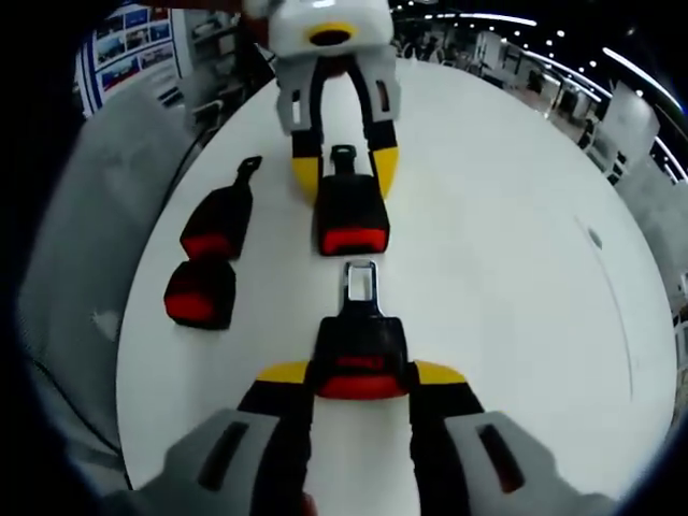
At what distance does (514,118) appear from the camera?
1.444 feet

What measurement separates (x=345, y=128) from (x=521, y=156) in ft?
1.046

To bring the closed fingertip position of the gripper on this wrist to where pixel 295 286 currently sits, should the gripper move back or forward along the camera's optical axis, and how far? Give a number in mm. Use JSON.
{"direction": "forward", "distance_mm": 32}

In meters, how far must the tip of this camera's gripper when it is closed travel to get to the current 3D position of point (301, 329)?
0.044

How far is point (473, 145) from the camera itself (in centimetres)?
28.6

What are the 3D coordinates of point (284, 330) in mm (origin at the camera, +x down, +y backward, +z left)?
(44, -140, 44)

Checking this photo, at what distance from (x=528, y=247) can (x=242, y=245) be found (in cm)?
27.0

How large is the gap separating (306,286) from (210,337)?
8.2 centimetres

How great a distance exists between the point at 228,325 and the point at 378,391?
10.7cm

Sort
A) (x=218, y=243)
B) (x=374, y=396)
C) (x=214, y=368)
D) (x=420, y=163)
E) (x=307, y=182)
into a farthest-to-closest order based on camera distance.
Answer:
(x=420, y=163) > (x=307, y=182) > (x=218, y=243) > (x=214, y=368) > (x=374, y=396)

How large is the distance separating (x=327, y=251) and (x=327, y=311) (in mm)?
42

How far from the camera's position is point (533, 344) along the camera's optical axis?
130 mm

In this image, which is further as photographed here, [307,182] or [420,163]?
[420,163]

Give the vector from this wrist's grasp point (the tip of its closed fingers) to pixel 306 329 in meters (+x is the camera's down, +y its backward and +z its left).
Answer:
(-0.019, -0.016, 0.033)

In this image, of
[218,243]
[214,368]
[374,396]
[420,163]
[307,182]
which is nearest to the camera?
[374,396]

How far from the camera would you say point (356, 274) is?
162 millimetres

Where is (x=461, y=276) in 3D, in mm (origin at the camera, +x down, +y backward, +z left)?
(11, -163, -86)

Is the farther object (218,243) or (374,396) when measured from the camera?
(218,243)

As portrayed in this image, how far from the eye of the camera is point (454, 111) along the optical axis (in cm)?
37.8

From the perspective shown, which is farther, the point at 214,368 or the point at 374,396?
the point at 214,368

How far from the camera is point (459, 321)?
0.472ft

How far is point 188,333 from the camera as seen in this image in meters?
0.134

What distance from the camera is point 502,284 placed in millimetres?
159

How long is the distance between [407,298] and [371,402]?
0.074m

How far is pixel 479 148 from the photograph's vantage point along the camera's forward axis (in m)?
0.283

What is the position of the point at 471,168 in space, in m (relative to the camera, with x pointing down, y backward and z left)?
(-0.123, -0.247, -0.155)

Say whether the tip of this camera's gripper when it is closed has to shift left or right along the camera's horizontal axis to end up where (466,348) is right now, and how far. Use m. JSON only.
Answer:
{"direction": "right", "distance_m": 0.074}
